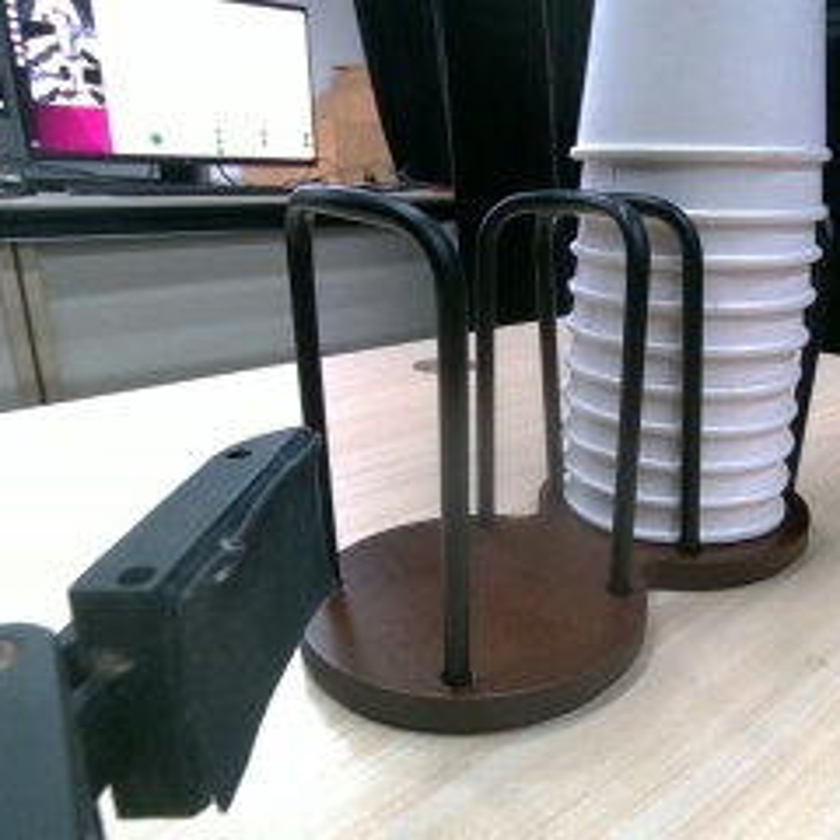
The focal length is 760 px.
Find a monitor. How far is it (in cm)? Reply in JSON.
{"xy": [166, 82], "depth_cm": 159.8}
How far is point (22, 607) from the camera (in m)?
0.247
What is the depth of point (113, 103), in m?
1.541
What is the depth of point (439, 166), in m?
2.104
